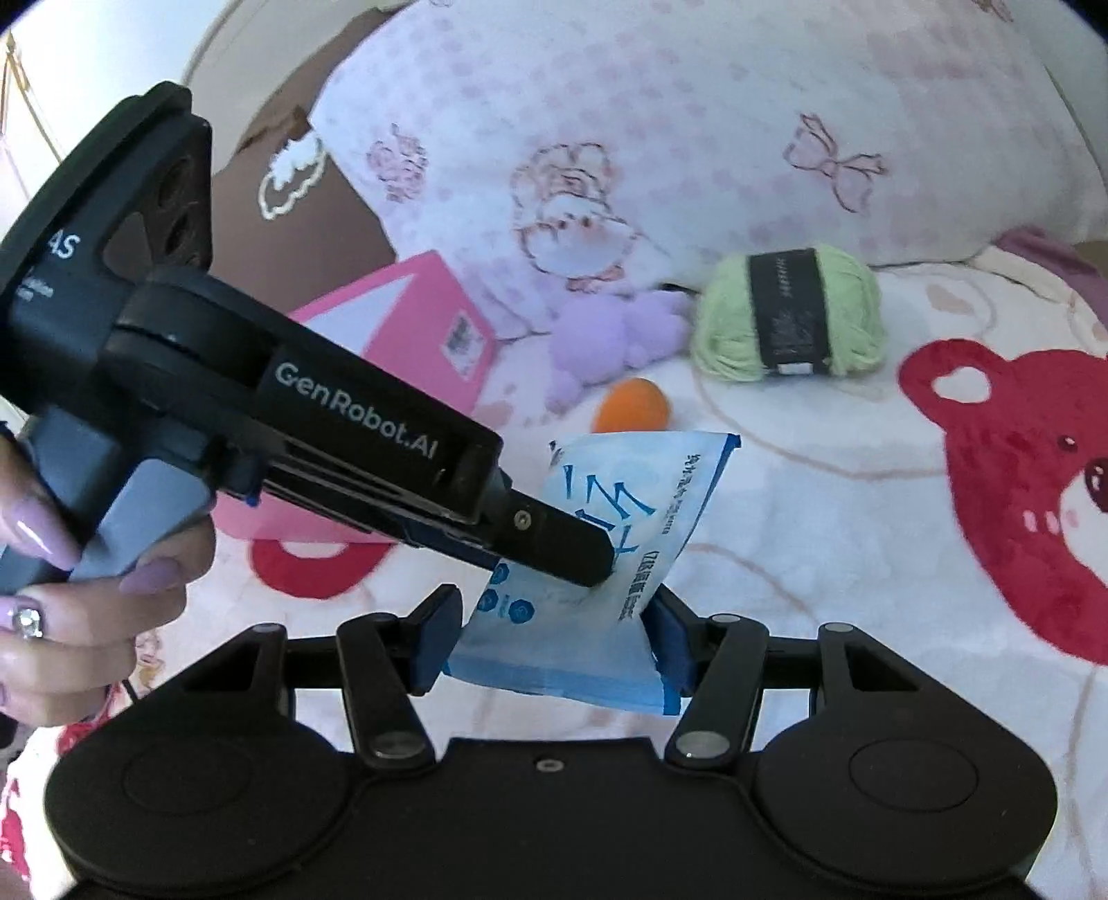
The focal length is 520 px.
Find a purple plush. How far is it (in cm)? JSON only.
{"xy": [602, 336], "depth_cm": 34.3}
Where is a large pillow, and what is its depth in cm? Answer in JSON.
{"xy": [567, 145], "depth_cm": 34.8}
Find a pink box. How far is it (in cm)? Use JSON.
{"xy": [406, 317], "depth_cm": 34.0}
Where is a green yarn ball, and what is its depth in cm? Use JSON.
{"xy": [725, 336], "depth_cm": 27.5}
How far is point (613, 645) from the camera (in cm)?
12.8
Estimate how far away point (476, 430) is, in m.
0.101
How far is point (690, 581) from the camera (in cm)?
24.4
